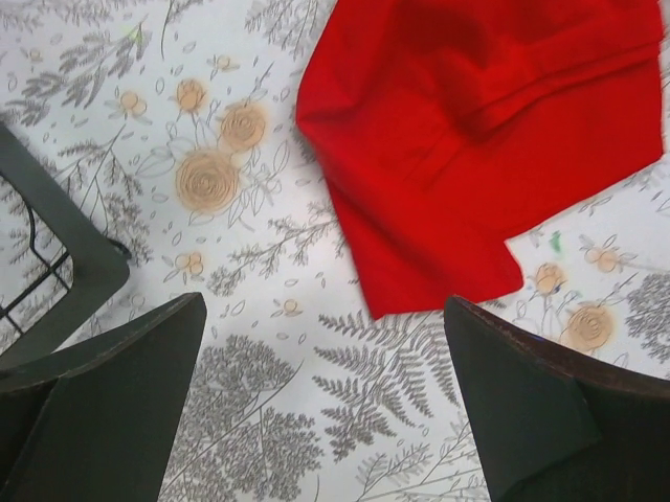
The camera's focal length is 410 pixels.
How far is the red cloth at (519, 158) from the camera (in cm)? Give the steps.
Actual size: about 20.3 cm
Edge pixels: (319, 158), (656, 158)
Size in the image = 656 - 319 = 337 px
Distance = focal length * actual size / size in the image = 410 * 20.3 / 337 = 24.7 cm
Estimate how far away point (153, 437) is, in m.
0.108
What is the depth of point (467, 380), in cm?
12.6
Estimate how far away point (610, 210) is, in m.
0.254
